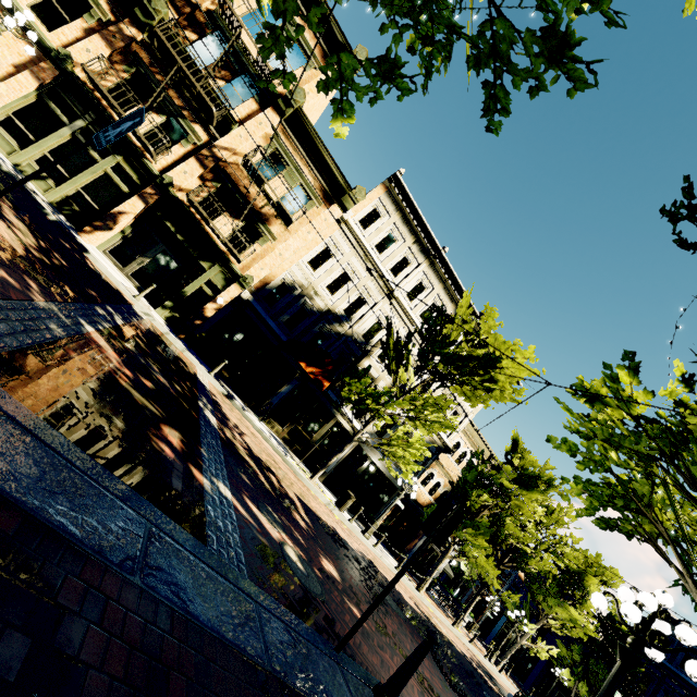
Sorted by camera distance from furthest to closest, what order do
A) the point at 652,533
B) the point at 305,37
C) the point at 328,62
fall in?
the point at 305,37 > the point at 652,533 > the point at 328,62

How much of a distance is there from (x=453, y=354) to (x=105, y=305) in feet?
40.9

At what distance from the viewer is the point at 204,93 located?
581 inches

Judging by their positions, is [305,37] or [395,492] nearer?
[305,37]

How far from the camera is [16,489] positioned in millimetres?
1889

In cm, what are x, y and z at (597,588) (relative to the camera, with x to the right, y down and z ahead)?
(1571, 1516, 2200)

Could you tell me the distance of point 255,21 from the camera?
14352mm

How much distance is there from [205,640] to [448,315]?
16361 mm

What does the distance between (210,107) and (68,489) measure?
1650 centimetres

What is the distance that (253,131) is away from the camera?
15.8m

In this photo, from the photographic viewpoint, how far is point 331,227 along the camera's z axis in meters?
18.4

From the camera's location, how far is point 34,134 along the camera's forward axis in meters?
13.0

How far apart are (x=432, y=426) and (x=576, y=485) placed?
32.8ft

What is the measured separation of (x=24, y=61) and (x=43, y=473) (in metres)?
18.1

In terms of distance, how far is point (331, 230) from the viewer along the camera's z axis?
18.4 meters

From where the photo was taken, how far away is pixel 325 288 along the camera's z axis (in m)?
18.7

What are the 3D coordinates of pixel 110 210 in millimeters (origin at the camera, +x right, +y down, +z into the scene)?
(-9591, -5553, 14047)

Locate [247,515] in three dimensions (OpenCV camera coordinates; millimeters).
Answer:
(-1520, 2522, 5258)

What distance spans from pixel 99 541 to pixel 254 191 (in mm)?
16830

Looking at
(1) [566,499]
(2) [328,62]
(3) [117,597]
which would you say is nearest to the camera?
(3) [117,597]

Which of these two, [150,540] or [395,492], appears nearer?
[150,540]

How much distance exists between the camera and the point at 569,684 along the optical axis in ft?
99.8

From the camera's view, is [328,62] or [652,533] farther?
[652,533]
